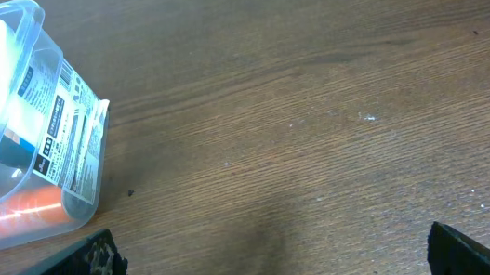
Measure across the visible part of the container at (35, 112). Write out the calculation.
Physical span: about 15.5 cm
Opposite edges: (36, 3), (36, 239)
Span in the image = 239 - 3 = 236 px
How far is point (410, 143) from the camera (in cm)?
20.4
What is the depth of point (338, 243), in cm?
17.9
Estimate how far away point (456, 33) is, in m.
0.25
